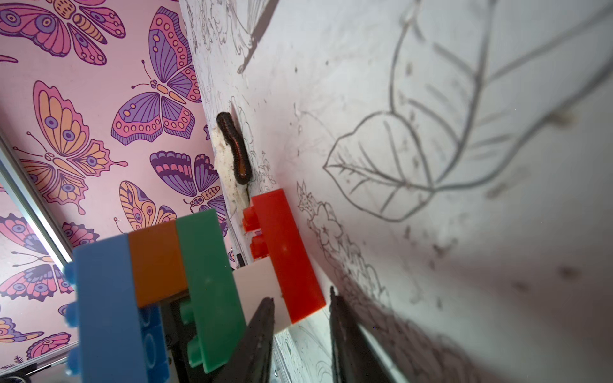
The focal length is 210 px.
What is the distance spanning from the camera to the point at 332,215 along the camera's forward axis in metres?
0.081

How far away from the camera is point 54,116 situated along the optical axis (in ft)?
1.446

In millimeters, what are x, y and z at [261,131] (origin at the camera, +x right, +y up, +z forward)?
(-26, 33, 138)

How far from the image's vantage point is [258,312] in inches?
3.28

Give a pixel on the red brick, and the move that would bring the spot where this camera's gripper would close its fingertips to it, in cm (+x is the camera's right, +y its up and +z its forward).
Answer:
(285,251), offset (-0.9, 1.9, 1.7)

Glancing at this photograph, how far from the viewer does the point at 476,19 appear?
0.102ft

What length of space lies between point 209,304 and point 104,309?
0.133 ft

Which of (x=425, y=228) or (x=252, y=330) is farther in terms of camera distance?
(x=252, y=330)

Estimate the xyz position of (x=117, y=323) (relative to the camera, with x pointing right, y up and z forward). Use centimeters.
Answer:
(-7.4, -5.1, 8.7)

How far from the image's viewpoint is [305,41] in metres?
0.071

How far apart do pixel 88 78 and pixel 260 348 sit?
2.045 ft

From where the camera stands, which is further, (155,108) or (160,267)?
(155,108)

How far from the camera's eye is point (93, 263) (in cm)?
9.2

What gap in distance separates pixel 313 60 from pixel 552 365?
81 mm

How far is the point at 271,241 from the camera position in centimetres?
11.3

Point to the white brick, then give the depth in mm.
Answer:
[255,289], 103 mm

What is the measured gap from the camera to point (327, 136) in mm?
72

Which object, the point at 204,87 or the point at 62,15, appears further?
the point at 62,15
